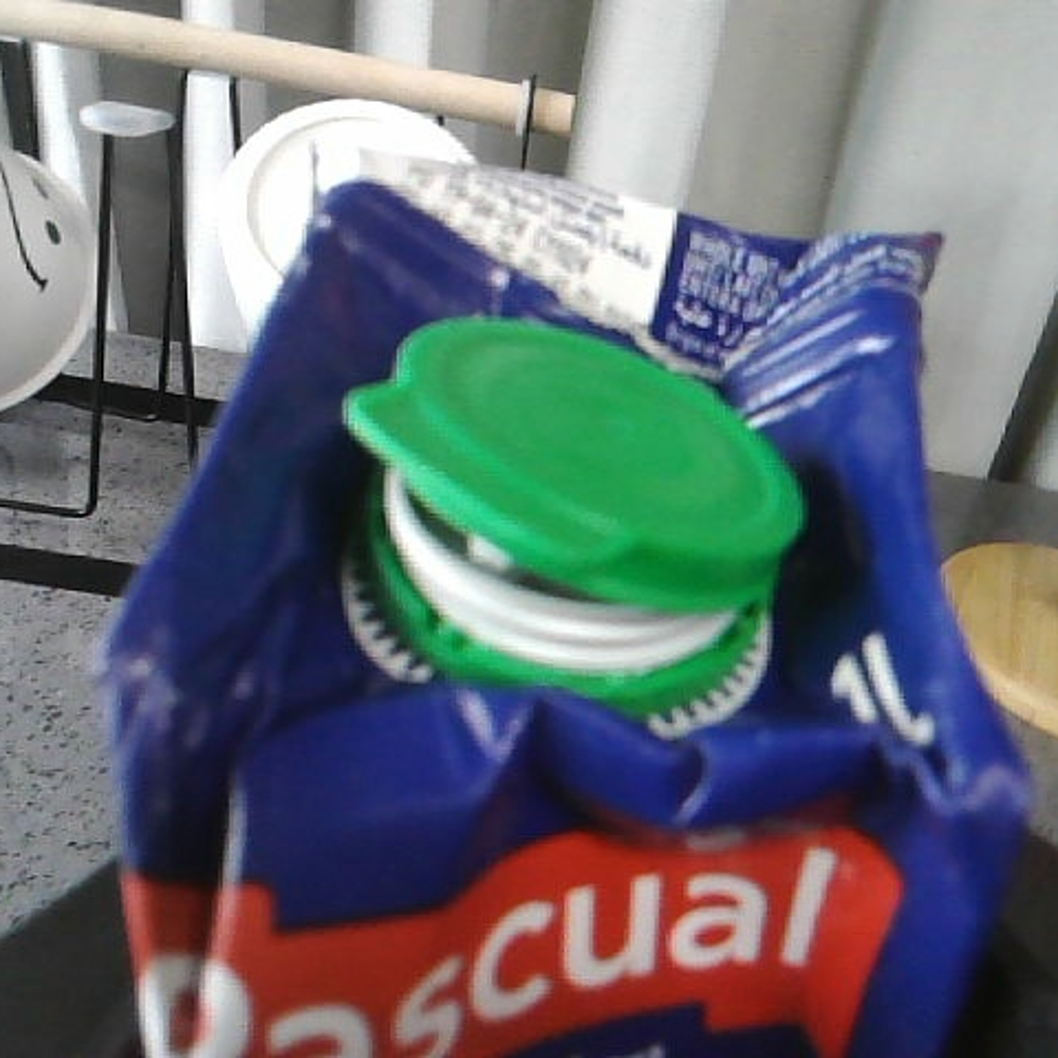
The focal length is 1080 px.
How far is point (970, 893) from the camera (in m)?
0.060
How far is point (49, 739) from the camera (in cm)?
30.9
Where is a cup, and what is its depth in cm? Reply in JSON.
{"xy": [276, 188], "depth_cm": 28.5}
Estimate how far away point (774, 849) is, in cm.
6.5
